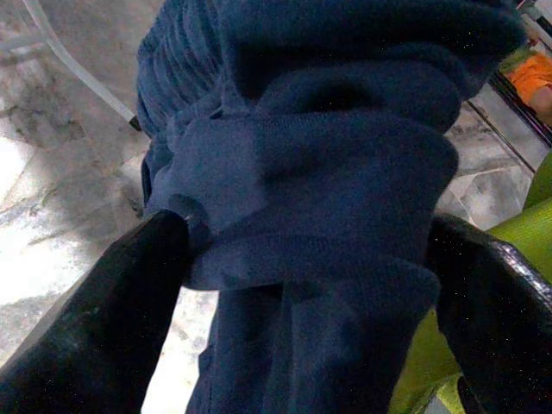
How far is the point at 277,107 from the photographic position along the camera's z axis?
0.262 ft

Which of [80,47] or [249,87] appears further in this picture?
[80,47]

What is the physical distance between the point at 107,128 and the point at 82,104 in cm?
8.3

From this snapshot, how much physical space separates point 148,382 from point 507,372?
0.232ft

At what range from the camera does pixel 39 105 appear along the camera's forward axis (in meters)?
0.78

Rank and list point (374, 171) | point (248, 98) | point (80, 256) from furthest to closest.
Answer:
point (80, 256)
point (248, 98)
point (374, 171)

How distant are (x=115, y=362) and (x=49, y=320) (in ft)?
0.04

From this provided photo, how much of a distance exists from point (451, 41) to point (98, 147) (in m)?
0.83

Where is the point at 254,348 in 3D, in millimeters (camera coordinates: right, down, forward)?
(-8, 51, 121)

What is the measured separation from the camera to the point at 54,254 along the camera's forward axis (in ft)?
2.26

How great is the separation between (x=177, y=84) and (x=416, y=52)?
0.286 ft

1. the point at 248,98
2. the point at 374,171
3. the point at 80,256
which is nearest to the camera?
the point at 374,171

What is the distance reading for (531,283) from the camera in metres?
0.06

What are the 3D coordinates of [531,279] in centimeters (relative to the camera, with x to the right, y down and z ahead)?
(4.7, 1.4, 6.4)

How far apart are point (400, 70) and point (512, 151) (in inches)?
48.02

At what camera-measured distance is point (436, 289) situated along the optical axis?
0.220ft

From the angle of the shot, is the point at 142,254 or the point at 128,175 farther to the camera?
the point at 128,175

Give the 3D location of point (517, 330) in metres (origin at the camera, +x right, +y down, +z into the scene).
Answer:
(0.044, 0.024, 0.063)

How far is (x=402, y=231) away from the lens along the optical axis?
6.4 cm

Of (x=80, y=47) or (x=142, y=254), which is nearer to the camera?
(x=142, y=254)

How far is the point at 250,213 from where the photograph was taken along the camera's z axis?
0.08 metres

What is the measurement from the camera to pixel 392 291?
0.06m

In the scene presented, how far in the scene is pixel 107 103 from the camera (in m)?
0.81
